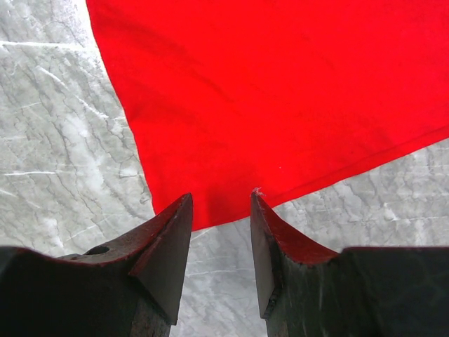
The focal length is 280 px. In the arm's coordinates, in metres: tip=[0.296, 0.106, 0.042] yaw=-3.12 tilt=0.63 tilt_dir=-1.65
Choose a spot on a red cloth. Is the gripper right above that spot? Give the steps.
Red cloth: pixel (285, 97)
Where the gripper would land: (218, 182)
Gap right in the picture ≈ 0.042 m
Gap up in the picture ≈ 0.054 m
Picture right, in the arm's axes = (cos(yaw), sin(yaw)) = (cos(-3.12), sin(-3.12)) = (-1.000, -0.022)
Picture up, in the arm's axes = (-sin(yaw), cos(yaw)) = (0.022, -1.000)
Move = gap right × picture right + gap up × picture up = 0.042 × (-1.000, -0.022) + 0.054 × (0.022, -1.000) = (-0.041, -0.055) m
New position = tip + move = (0.296, 0.106) + (-0.041, -0.055) = (0.255, 0.051) m
Distance to move = √((-0.041)² + (-0.055)²) = 0.069 m
Lined up (within 0.02 m)? 0.069 ≥ 0.02, so no
